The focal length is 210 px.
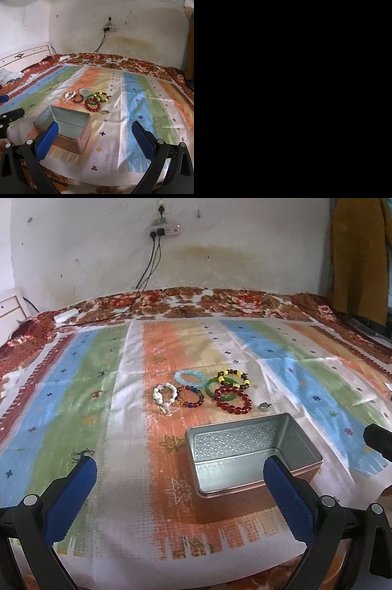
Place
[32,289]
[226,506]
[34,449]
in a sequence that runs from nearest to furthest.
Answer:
[226,506], [34,449], [32,289]

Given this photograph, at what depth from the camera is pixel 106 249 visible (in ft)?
2.77

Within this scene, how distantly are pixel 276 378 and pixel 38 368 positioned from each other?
2.211ft

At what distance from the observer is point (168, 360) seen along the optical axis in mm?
522

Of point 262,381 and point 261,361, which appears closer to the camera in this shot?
point 262,381

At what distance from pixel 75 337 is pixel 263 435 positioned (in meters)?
0.76

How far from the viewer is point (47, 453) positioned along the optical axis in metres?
0.25

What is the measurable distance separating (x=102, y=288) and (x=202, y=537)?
4.037 ft

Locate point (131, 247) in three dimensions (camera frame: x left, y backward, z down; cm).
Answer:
(33.5, -87.1, -81.1)

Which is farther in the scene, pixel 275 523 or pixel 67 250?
pixel 67 250

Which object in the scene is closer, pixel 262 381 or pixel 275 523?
pixel 275 523

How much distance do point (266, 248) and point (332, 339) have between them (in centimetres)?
69.0

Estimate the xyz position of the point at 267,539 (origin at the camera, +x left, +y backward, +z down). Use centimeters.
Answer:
(-8.3, -17.4, 15.8)

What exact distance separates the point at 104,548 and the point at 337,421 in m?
0.44

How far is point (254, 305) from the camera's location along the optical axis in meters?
1.00

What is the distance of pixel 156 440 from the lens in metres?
0.30

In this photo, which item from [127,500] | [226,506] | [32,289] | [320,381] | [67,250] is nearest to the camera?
[226,506]

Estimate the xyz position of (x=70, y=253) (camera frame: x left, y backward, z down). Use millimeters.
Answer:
(694, -799, -820)

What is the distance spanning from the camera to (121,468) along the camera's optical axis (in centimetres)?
25.1

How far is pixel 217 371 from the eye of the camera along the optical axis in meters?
0.48

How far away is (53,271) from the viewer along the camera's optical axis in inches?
32.61

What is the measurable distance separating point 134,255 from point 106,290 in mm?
254

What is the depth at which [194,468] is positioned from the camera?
18.9 centimetres
